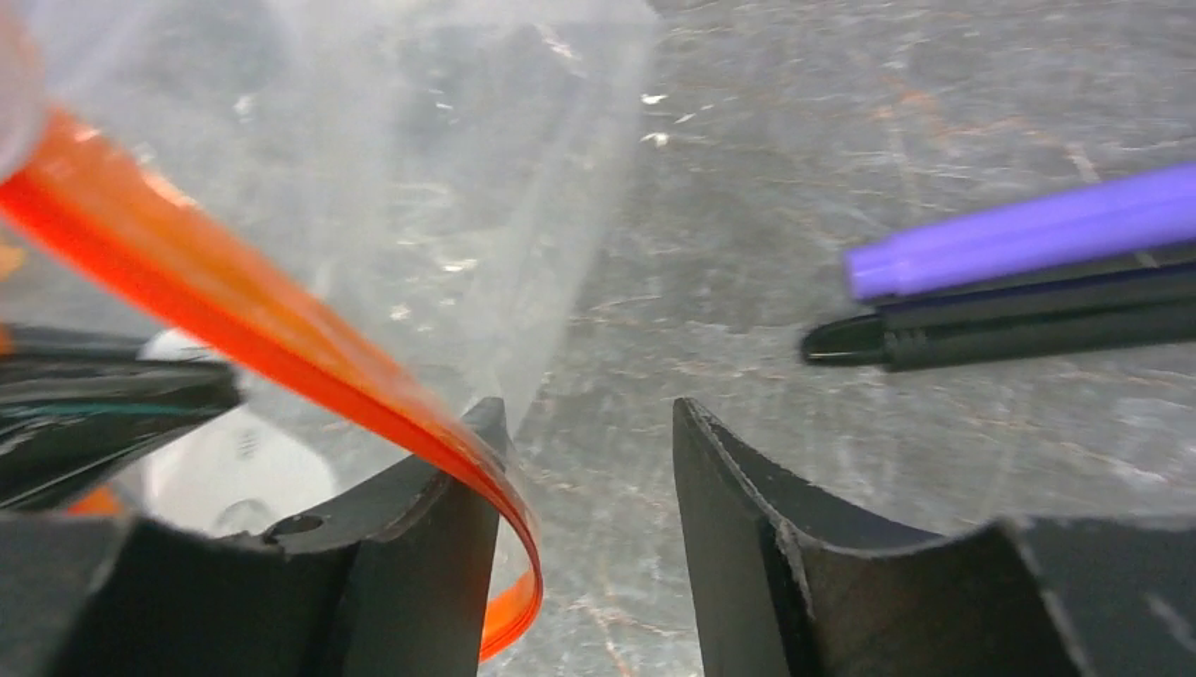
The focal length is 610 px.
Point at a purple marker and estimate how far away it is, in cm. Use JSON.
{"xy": [1127, 215], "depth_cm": 25.7}
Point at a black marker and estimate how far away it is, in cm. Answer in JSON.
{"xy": [1119, 309], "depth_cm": 25.0}
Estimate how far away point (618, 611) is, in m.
0.30
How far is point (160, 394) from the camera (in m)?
0.14
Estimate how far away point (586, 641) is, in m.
0.30
